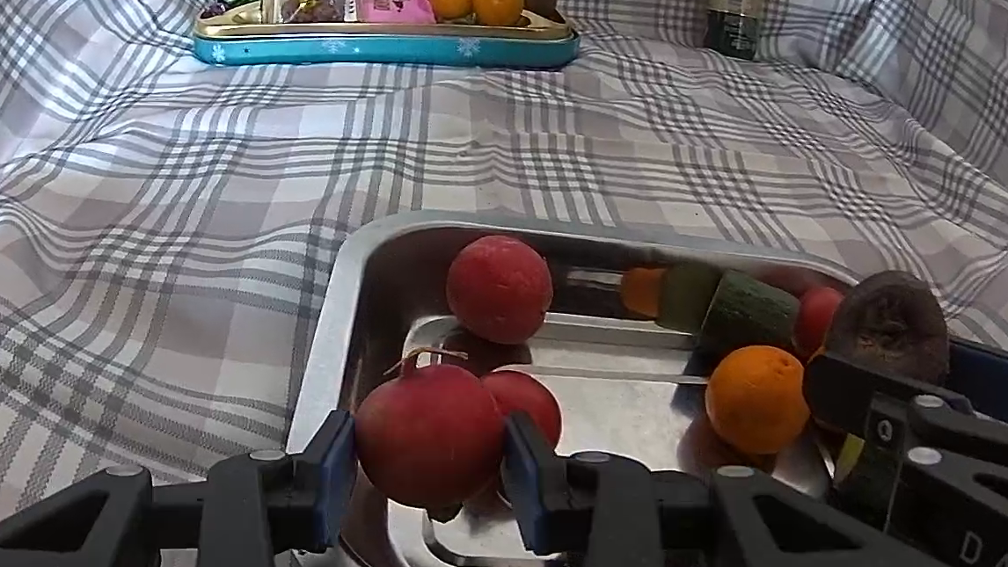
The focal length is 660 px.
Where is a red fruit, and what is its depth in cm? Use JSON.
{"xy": [496, 281], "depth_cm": 24.1}
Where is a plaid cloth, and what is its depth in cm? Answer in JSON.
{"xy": [22, 250], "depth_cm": 21.6}
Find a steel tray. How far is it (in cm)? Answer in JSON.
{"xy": [618, 381], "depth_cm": 24.4}
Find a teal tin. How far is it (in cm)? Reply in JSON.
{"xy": [228, 39], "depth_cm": 44.2}
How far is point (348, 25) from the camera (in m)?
0.447
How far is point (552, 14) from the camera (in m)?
0.502
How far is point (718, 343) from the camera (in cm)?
24.8
